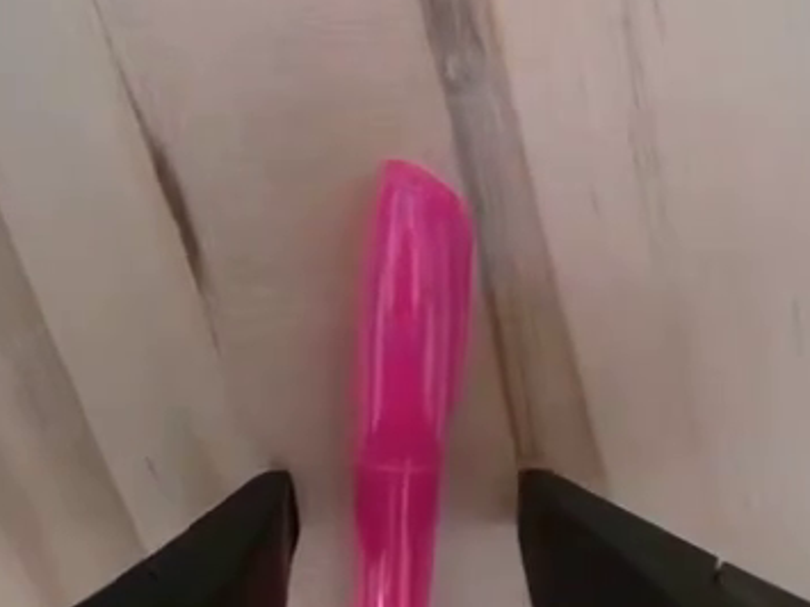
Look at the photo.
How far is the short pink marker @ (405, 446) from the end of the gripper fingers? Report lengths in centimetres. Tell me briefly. 1.3 cm from the fingertips.
